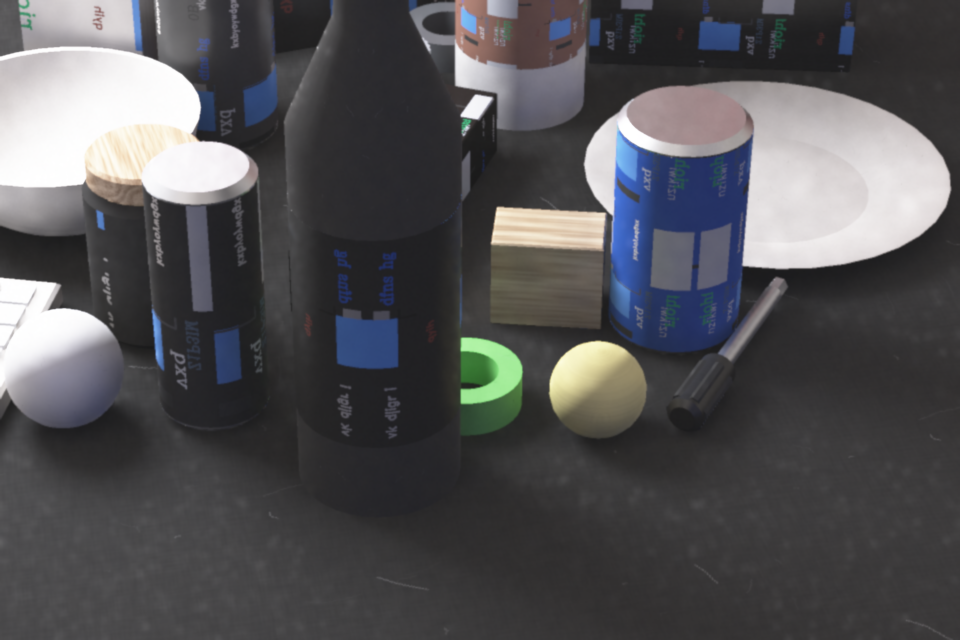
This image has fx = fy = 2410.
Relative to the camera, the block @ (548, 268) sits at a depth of 47.6 in.
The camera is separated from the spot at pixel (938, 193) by 51.7 in.
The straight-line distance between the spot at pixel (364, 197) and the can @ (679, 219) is 8.3 in.
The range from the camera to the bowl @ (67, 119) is 53.6 in.
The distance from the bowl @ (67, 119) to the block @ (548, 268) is 12.6 in.
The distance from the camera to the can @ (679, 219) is 45.7 in.
